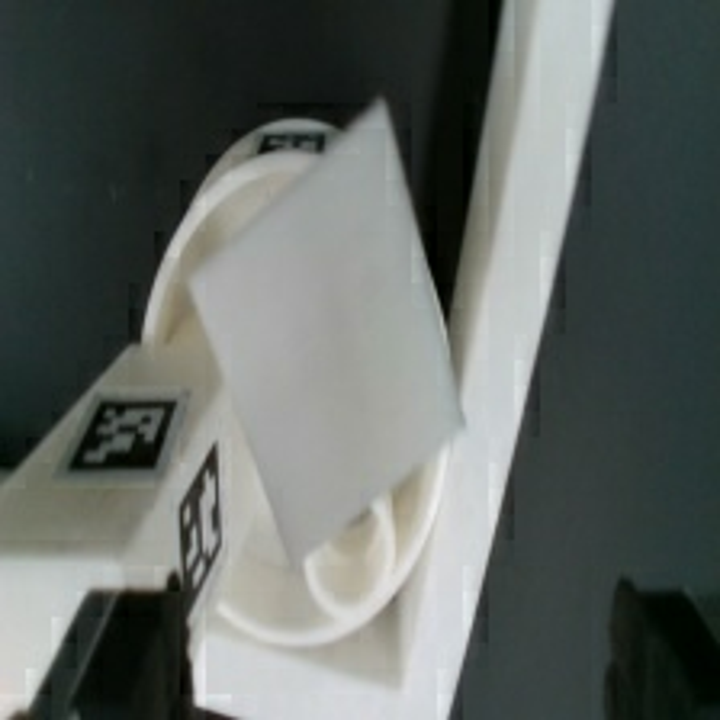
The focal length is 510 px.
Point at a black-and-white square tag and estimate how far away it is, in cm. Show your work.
Pixel: (133, 435)
Edge pixels: (81, 433), (175, 433)
Span in the image = 175 - 81 = 94 px
Real span ≈ 2.2 cm
Depth = focal length × real span / span in the image = 510 × 2.2 / 94 = 11.9 cm
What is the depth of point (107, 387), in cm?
13.8
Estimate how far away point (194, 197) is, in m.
0.176
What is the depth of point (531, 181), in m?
0.149
